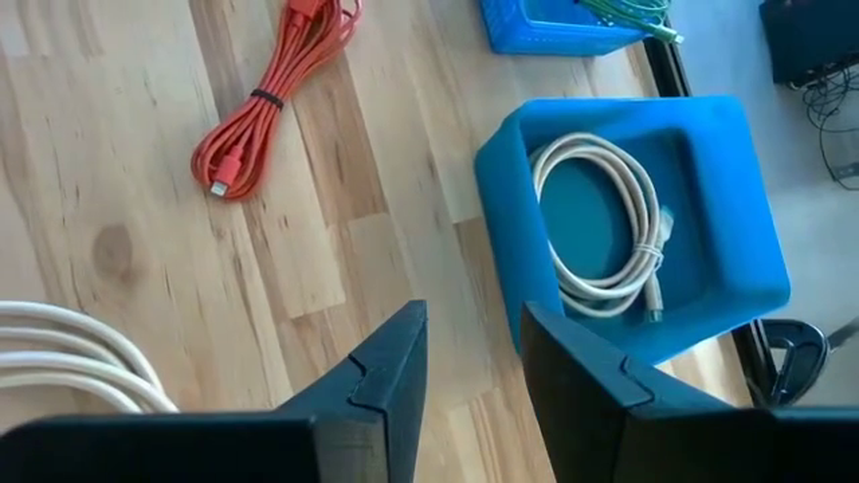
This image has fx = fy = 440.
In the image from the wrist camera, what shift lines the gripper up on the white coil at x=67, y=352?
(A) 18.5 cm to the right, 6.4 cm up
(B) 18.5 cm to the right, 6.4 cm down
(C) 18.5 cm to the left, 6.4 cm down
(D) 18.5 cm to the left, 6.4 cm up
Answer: (C)
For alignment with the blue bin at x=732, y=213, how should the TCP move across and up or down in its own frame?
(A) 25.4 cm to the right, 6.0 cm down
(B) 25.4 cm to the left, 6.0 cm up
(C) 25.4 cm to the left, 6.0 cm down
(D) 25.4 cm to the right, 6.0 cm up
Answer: (A)
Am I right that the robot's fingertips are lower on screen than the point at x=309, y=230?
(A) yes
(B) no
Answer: (A)
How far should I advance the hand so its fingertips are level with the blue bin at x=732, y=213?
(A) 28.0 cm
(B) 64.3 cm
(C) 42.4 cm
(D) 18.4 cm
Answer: (A)
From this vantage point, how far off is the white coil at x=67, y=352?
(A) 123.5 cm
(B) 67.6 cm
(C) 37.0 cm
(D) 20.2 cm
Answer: (D)
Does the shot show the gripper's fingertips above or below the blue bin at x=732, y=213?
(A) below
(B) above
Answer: (A)
